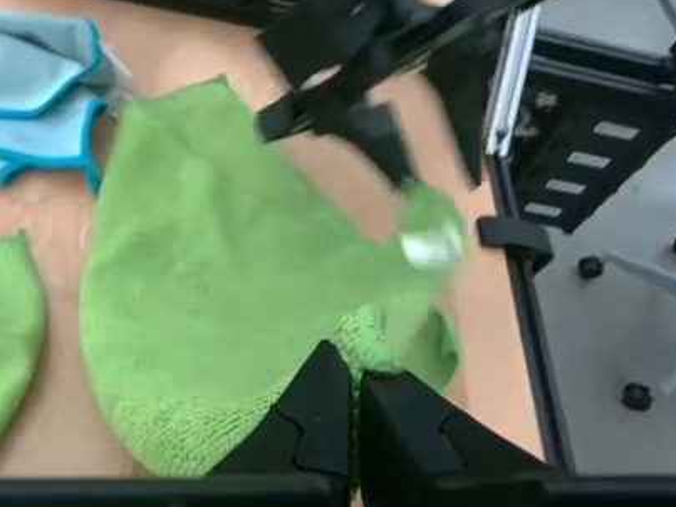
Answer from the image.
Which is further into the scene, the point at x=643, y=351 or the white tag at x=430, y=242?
the point at x=643, y=351
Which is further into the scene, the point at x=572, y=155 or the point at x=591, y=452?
the point at x=591, y=452
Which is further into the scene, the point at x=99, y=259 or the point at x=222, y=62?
the point at x=222, y=62
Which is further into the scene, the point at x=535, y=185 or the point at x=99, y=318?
the point at x=535, y=185
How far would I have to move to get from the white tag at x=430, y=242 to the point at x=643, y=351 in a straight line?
about 139.8 cm
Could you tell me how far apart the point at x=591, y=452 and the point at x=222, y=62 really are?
about 124.2 cm
